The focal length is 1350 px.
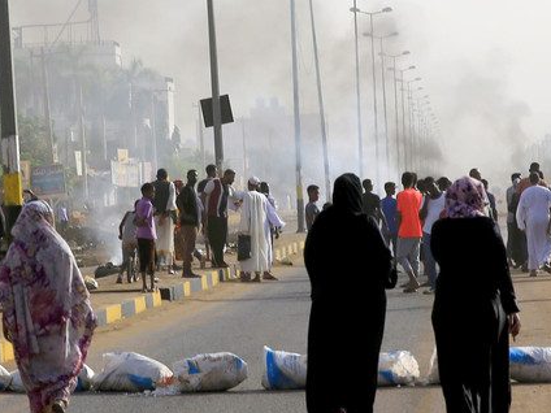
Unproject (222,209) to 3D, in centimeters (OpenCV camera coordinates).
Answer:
(-89, 5, 2272)

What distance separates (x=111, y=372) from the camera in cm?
967

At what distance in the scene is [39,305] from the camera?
26.5ft

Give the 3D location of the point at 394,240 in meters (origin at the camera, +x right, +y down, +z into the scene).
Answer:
(1.81, 0.53, 20.65)

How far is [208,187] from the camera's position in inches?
894

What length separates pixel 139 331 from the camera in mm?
14673

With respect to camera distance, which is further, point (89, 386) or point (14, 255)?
point (89, 386)

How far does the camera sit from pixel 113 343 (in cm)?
1346

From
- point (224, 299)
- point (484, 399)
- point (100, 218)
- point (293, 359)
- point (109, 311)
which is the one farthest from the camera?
point (100, 218)

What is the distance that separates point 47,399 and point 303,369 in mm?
2172

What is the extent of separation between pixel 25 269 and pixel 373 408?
229 centimetres

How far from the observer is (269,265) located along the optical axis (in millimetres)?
23586

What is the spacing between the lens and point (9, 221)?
14082 mm

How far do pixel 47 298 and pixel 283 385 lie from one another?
6.90 feet

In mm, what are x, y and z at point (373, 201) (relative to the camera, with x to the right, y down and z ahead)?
(1473, -68, 20331)

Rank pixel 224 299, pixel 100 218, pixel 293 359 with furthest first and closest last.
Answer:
1. pixel 100 218
2. pixel 224 299
3. pixel 293 359

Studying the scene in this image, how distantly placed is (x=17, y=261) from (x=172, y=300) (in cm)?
1161

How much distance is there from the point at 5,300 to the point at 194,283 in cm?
1388

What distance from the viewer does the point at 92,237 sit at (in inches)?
1785

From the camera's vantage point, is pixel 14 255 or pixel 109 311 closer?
pixel 14 255

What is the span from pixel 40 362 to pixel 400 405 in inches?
91.5

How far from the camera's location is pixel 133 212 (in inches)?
766

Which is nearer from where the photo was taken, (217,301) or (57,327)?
(57,327)
